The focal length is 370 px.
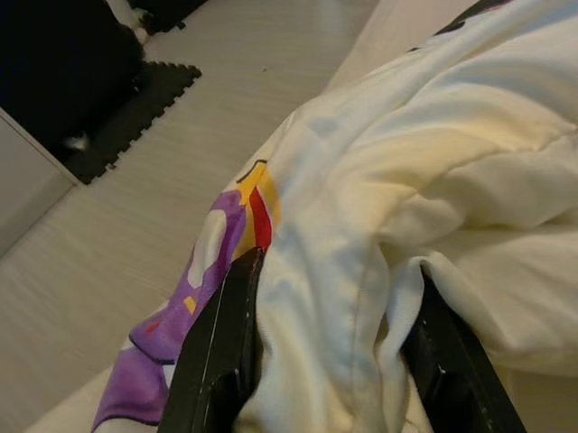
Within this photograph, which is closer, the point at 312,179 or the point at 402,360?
the point at 402,360

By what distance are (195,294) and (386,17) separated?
38.6cm

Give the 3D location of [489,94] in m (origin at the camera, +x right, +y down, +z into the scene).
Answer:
(0.049, -0.029, 0.090)

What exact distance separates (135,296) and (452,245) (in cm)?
85.0

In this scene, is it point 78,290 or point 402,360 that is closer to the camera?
point 402,360

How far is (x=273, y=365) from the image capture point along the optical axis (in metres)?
0.068

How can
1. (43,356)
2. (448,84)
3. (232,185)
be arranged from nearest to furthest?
(448,84) < (232,185) < (43,356)

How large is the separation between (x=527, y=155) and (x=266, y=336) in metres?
0.067

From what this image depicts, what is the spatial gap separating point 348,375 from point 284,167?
7.4cm

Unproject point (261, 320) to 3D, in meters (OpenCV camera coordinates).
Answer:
(-0.006, 0.022, 0.075)

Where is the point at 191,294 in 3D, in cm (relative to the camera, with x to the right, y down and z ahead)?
(-3.0, 2.6, 11.4)

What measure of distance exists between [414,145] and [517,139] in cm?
2.4

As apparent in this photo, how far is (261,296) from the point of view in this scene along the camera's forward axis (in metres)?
0.078

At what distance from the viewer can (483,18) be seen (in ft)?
0.363

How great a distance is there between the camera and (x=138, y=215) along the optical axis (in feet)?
3.078

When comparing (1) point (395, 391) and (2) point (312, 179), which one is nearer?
(1) point (395, 391)

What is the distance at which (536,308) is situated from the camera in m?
0.081

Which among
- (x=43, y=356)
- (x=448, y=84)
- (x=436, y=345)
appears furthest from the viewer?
(x=43, y=356)

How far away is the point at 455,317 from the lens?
74 mm

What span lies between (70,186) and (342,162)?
1.190 metres

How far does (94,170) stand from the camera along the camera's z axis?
1093 millimetres

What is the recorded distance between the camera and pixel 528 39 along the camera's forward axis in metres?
0.098

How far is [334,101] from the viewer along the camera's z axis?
0.130m
